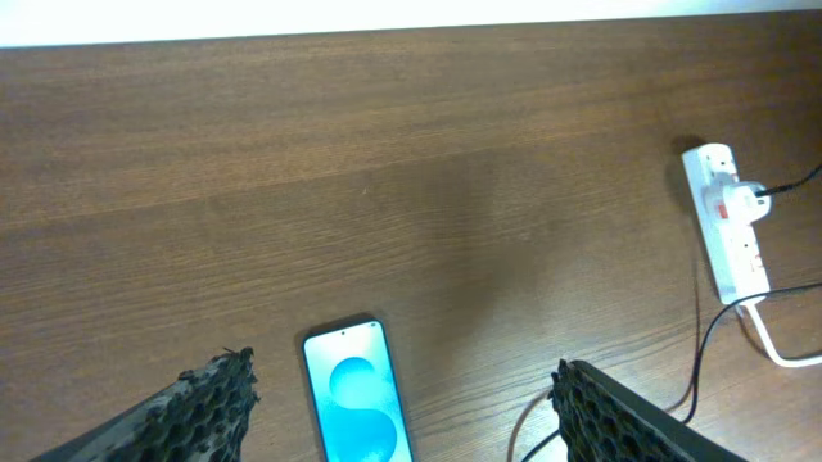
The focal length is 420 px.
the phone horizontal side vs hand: Left
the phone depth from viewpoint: 37cm
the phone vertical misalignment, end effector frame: Down 22cm
